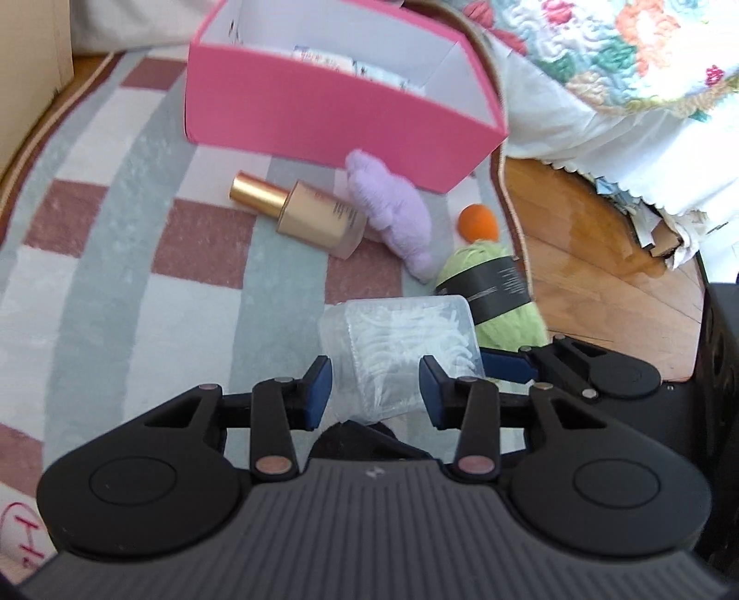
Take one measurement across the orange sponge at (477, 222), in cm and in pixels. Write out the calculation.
True size: about 4.3 cm
Endpoints: (456, 225), (497, 221)
Size in the image = sqrt((497 - 456)^2 + (225 - 221)^2) = 41 px
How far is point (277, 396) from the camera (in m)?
0.091
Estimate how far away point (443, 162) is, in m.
0.315
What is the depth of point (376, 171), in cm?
25.0
